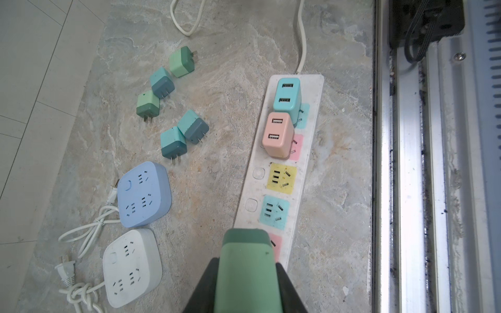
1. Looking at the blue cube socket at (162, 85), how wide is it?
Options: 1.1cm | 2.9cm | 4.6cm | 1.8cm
4.6cm
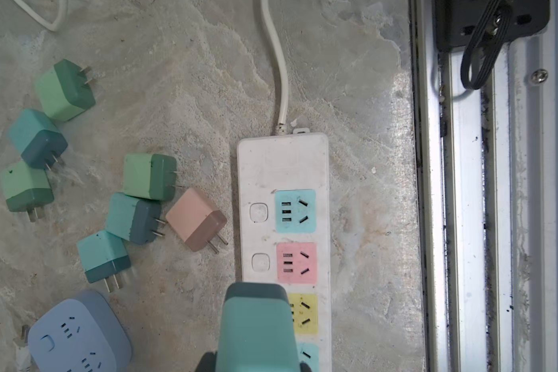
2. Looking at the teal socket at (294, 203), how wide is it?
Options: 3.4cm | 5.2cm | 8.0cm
3.4cm
